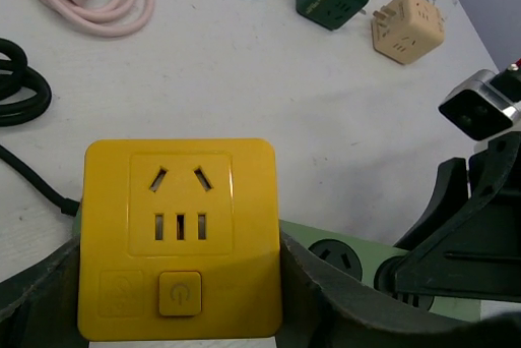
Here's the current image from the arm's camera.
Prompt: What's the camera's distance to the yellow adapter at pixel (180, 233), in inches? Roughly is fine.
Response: It's about 5 in away.

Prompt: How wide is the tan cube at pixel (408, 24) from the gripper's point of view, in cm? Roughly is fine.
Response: Around 8 cm, I'd say.

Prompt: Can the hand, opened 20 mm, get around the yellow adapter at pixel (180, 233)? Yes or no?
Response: no

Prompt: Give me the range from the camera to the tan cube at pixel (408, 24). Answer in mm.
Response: Close to 442 mm.

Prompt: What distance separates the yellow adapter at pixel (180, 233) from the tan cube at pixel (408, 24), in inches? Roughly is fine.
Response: 17 in

